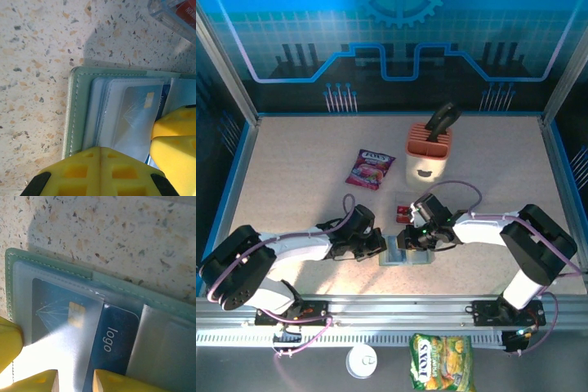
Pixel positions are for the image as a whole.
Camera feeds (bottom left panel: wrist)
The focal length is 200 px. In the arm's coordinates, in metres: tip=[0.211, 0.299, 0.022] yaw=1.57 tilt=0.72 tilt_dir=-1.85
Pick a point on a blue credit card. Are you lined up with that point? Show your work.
Blue credit card: at (114, 338)
Going straight down, the gripper lands at: (84, 374)
Error right in the picture ≈ 0.016 m
Error up in the picture ≈ 0.023 m
Picture right, in the arm's axes = (cos(yaw), sin(yaw)) = (cos(1.57), sin(1.57)) = (0.001, 1.000)
Picture up, in the arm's axes = (-sin(yaw), cos(yaw)) = (-1.000, 0.001)
Move = error right × picture right + error up × picture up = 0.016 × (0.001, 1.000) + 0.023 × (-1.000, 0.001) = (-0.023, 0.016) m
Goal = tip + move = (0.211, 0.299) + (-0.023, 0.016) = (0.188, 0.315) m
Length of the move = √((-0.023)² + 0.016²) = 0.028 m
Lined up (within 0.02 m)? 0.028 ≥ 0.02, so no
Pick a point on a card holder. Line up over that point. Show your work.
Card holder: at (18, 270)
Going straight down, the gripper lands at: (84, 374)
Error right in the picture ≈ -0.042 m
Error up in the picture ≈ 0.046 m
Picture right, in the arm's axes = (cos(yaw), sin(yaw)) = (cos(1.57), sin(1.57)) = (0.001, 1.000)
Picture up, in the arm's axes = (-sin(yaw), cos(yaw)) = (-1.000, 0.001)
Move = error right × picture right + error up × picture up = -0.042 × (0.001, 1.000) + 0.046 × (-1.000, 0.001) = (-0.046, -0.042) m
Goal = tip + move = (0.211, 0.299) + (-0.046, -0.042) = (0.165, 0.257) m
Length of the move = √((-0.046)² + (-0.042)²) = 0.062 m
Lined up before moving (within 0.02 m)? 0.062 ≥ 0.02, so no
